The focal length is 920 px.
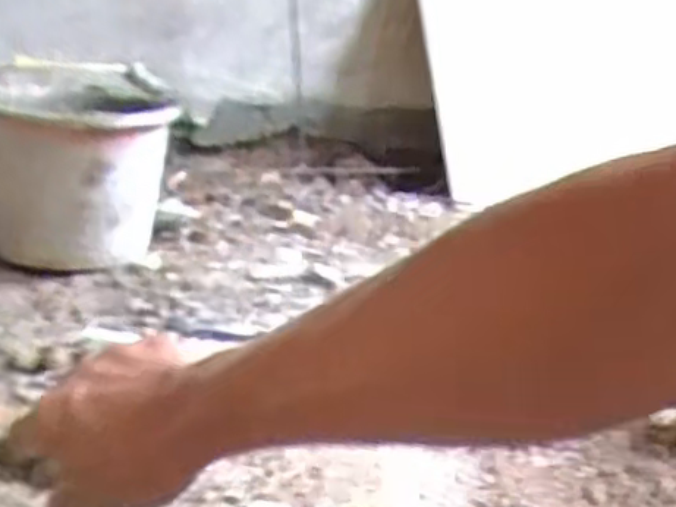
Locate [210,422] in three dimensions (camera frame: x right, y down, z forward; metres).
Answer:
(-0.050, 0.067, 0.360)

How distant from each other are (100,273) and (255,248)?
220mm

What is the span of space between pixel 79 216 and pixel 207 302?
0.606 feet

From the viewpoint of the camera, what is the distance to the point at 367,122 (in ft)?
6.10

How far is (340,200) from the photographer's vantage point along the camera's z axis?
1.58 m

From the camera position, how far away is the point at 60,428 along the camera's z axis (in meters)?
0.41

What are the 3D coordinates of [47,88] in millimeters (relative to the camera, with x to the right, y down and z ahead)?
(-383, -218, 1203)

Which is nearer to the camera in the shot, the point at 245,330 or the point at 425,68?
the point at 245,330

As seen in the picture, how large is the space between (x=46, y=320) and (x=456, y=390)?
791 millimetres

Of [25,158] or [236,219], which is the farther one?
[236,219]

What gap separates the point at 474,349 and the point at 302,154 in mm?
1604

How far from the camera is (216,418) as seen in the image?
358mm

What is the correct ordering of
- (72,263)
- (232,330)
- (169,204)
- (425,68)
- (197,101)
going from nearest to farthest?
1. (232,330)
2. (72,263)
3. (169,204)
4. (197,101)
5. (425,68)

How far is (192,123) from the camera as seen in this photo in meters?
1.83

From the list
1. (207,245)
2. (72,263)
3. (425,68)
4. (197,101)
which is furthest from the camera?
(425,68)

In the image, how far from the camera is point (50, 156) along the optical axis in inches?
39.58

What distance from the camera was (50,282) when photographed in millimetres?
1074

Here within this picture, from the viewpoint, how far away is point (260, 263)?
3.742ft

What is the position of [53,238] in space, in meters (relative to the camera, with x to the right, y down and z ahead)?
(-0.336, -0.018, 1.077)

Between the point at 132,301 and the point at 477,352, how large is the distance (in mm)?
787

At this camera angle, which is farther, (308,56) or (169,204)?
(308,56)

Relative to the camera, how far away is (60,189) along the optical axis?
103.4cm

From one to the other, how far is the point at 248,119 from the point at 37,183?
2.837 feet
